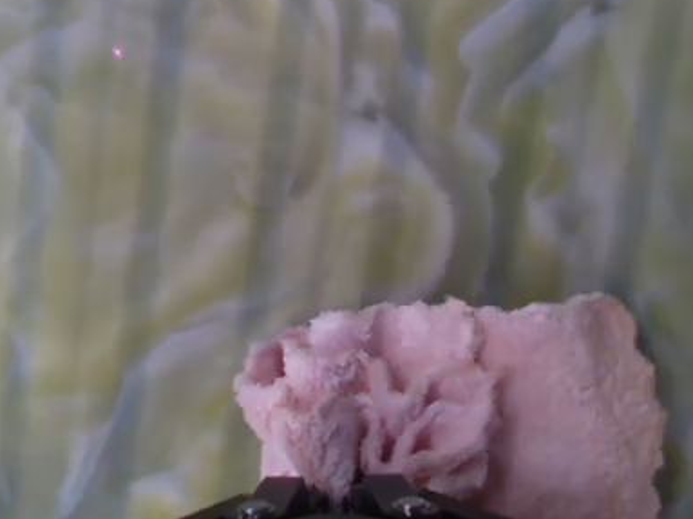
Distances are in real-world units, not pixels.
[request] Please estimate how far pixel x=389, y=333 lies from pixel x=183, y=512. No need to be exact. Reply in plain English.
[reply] Straight-line distance, pixel x=389, y=333 to pixel x=183, y=512: 12 centimeters.
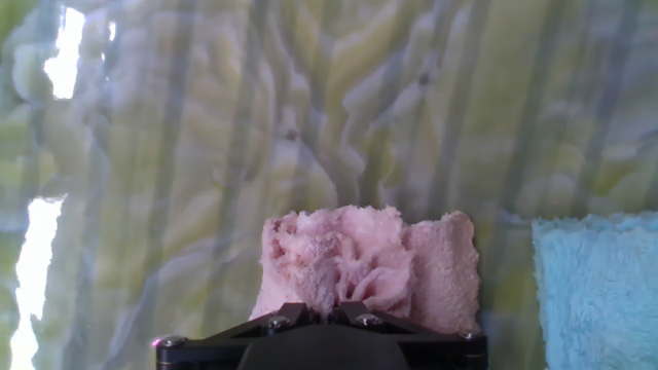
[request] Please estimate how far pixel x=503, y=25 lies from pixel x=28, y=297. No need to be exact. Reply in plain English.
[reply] Straight-line distance, pixel x=503, y=25 to pixel x=28, y=297: 32 centimeters.
